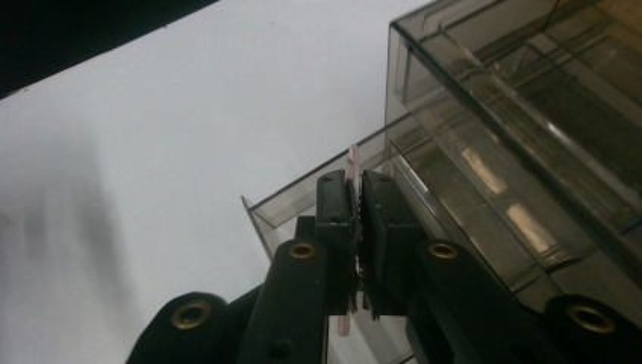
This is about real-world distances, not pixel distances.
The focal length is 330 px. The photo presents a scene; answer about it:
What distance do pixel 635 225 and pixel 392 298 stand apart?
53mm

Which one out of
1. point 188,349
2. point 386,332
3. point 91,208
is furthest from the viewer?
point 91,208

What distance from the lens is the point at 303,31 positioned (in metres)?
0.259

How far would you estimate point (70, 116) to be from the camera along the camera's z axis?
0.255 metres

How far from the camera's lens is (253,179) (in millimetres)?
207

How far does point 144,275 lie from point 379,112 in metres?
0.174

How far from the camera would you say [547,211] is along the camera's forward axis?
8.3 cm

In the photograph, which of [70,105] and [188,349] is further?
[70,105]

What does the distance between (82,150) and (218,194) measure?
118 mm

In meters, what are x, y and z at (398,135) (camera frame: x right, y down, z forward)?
(0.033, -0.019, 0.138)

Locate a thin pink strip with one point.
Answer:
(352, 156)

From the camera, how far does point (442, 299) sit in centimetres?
5.8

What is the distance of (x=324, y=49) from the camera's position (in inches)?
9.75

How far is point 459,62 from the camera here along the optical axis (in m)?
0.092

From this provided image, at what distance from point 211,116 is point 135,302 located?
12.8cm

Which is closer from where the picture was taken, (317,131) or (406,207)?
(406,207)

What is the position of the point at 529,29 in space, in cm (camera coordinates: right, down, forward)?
(8.1, -5.9, 12.7)

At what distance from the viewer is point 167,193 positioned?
212 millimetres
